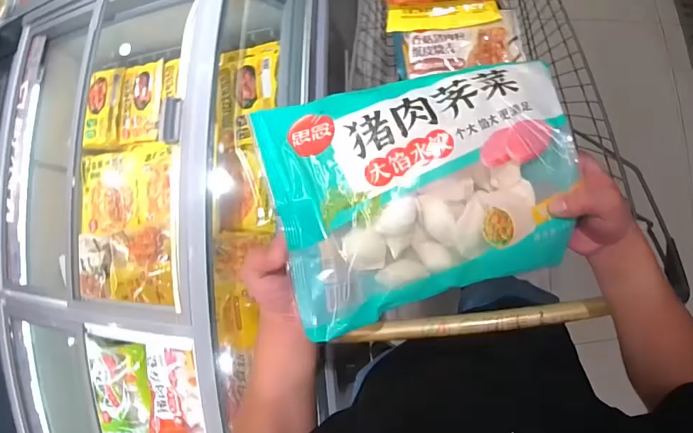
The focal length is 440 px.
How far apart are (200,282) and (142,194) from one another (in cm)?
49.7

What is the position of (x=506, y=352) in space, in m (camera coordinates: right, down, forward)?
(0.208, 0.185, 0.536)

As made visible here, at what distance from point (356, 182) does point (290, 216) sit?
6.7 cm

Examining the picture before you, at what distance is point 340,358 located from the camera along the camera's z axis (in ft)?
5.756

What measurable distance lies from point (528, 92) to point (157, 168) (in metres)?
0.929

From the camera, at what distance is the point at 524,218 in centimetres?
34.5

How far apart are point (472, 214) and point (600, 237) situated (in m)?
0.128

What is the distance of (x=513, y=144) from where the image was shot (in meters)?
0.346

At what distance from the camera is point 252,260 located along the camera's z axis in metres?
0.381

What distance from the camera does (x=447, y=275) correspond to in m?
0.365

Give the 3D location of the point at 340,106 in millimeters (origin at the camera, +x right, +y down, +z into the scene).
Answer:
(-6, -98, 381)

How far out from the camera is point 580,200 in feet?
1.062

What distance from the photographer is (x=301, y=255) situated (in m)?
0.375

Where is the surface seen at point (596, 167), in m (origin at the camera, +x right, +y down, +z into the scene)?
(0.224, -0.042, 0.344)

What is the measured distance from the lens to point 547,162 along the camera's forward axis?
0.345 meters

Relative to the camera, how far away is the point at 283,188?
1.286 feet
